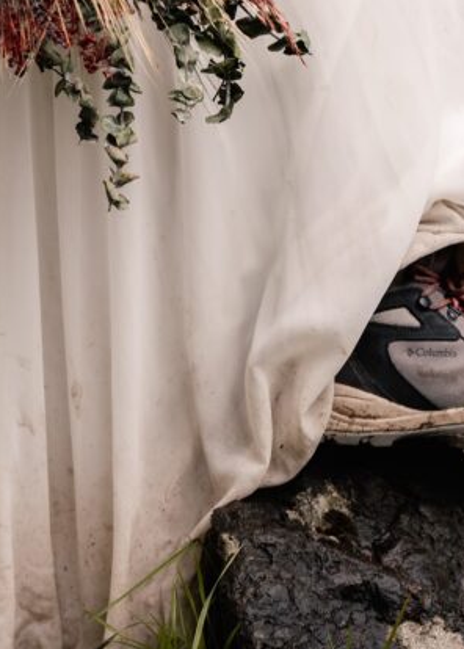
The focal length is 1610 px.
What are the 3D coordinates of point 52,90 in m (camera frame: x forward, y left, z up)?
(1.87, 0.21, 0.28)

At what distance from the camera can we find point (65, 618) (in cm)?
205

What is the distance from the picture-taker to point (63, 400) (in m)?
1.98

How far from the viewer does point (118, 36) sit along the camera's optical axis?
5.42ft

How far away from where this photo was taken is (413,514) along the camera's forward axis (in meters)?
2.13

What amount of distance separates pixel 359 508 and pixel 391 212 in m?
0.40

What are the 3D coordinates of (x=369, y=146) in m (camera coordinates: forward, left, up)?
(1.93, -0.17, 0.21)

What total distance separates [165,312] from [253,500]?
0.26 meters

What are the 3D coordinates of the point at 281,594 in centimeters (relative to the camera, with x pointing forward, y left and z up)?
(194, -6, -32)

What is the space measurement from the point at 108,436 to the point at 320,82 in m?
0.50

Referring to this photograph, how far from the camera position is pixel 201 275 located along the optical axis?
192cm

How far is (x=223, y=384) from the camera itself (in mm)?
1963

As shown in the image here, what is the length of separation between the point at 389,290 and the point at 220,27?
468mm

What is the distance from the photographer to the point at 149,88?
1898 millimetres

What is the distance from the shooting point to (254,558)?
195 centimetres

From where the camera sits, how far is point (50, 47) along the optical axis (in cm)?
172

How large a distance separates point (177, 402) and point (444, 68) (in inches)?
21.4

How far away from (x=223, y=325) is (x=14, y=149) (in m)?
0.33
